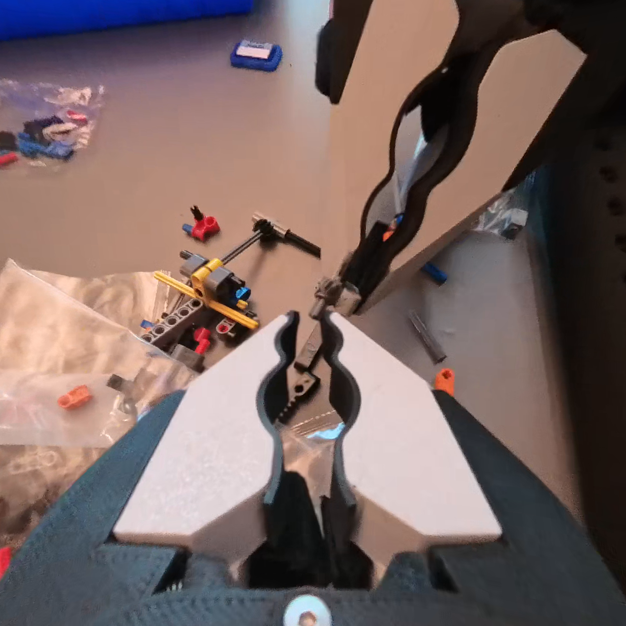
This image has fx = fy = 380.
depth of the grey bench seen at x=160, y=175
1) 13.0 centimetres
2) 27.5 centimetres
2
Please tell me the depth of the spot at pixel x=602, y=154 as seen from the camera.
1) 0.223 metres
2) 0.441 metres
1
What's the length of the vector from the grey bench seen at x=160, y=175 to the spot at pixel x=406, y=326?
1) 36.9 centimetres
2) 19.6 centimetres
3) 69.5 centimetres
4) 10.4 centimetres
2
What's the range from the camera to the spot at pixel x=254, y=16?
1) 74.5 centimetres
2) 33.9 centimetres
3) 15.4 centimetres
2
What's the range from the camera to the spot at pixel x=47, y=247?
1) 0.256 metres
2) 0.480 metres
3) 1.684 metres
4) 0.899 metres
1
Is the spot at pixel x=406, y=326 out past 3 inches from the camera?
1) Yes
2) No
1
